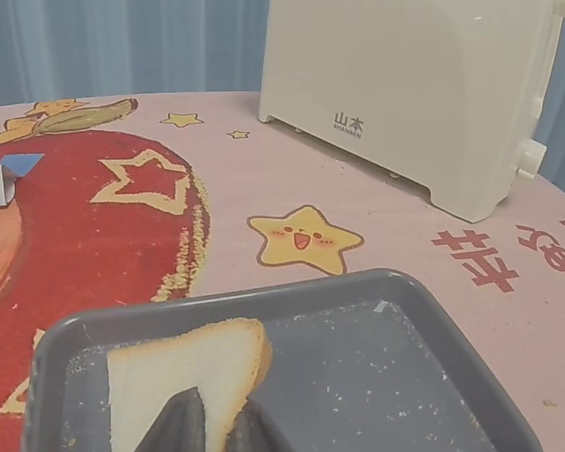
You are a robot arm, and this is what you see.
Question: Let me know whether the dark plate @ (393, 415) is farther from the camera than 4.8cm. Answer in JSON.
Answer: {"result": true}

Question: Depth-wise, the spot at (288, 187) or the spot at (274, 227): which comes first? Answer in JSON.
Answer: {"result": "spot at (274, 227)"}

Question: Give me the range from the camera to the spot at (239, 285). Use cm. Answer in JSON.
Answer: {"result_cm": 15.8}

